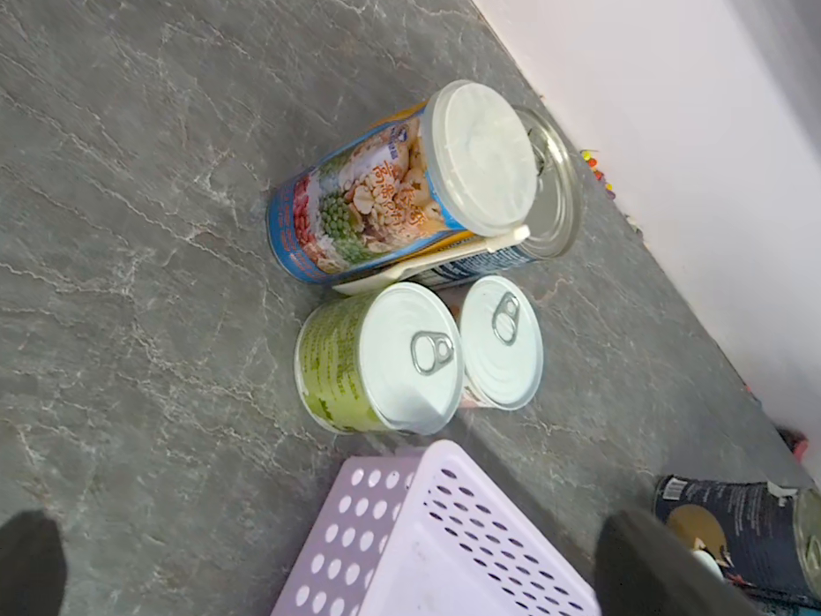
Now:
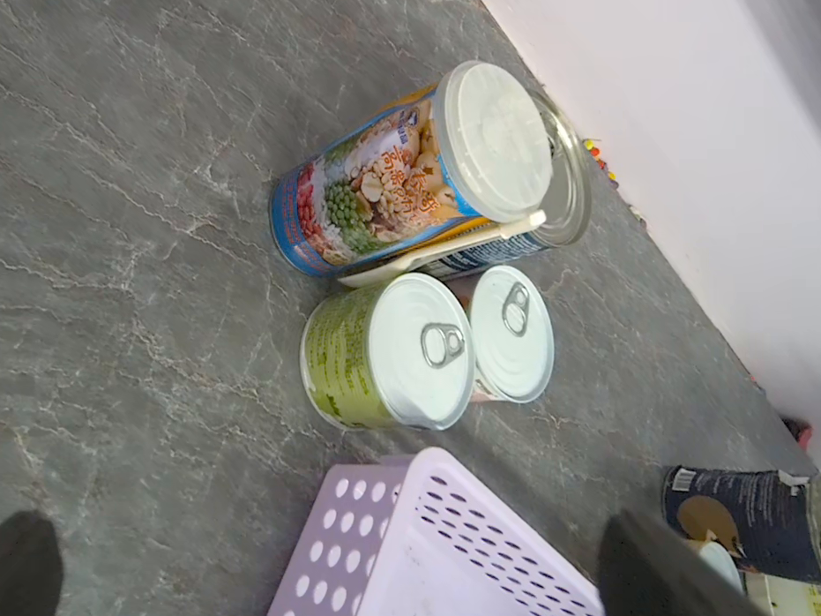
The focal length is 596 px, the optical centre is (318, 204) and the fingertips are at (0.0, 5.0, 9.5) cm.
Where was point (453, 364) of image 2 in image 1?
[442, 371]
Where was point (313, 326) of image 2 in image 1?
[307, 331]
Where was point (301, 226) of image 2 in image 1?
[296, 235]
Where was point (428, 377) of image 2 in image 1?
[417, 383]
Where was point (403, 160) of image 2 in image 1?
[393, 175]
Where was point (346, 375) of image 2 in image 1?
[337, 380]
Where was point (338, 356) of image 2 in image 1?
[330, 361]
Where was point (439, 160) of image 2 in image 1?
[426, 176]
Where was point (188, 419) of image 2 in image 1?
[184, 420]
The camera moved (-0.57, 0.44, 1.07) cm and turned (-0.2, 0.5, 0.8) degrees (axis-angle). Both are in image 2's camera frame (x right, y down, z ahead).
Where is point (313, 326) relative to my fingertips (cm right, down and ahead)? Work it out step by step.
Match in image 1: (307, 331)
Lens distortion: small
Without the rotation = (307, 331) rotated by (0.2, -0.5, -0.8) degrees = (304, 329)
Shift in x = 304 − 313 = -9 px, too small to triangulate
Estimated depth ≈ 33.7 cm
Right of the camera ≈ -0.3 cm
Down from the camera ≈ 6.4 cm
From the fingertips = (right, down, depth) − fingertips = (-0.3, 6.4, 33.7) − (0.0, 5.0, 9.5) = (-0.3, 1.4, 24.2) cm
Is that point where the fingertips would close? no
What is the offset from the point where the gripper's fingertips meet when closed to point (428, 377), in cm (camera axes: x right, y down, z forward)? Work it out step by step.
Match in image 1: (417, 383)
Lens distortion: small
Without the rotation = (417, 383) rotated by (0.2, -0.5, -0.8) degrees = (414, 379)
Shift in x = 414 − 428 = -14 px
Pixels from centre = 414 − 318 = 96 px
Depth = (focal length × move right − pixels from centre × move ahead) / shift = (596 × (-0.57) − 96 × 1.07) / (-14) = (-339.72 − 102.72) / (-14) = -442.44 / (-14) = 31.6 cm
Right of the camera ≈ 5.8 cm
Down from the camera ≈ 8.6 cm
From the fingertips = (right, down, depth) − fingertips = (5.8, 8.6, 31.6) − (0.0, 5.0, 9.5) = (5.8, 3.6, 22.1) cm
Is that point where the fingertips would close? no
